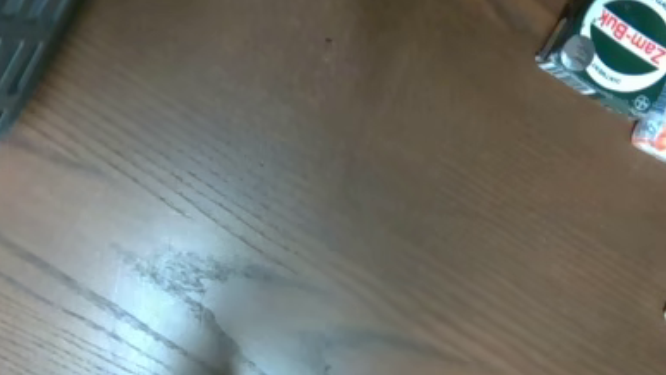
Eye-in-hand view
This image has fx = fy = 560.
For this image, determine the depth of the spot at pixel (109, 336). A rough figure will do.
33 cm

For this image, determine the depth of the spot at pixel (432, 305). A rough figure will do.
34 cm

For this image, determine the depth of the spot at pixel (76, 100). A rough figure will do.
31 cm

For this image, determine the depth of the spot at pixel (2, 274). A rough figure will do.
33 cm

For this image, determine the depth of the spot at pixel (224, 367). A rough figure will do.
34 cm

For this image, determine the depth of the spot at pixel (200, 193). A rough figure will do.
32 cm

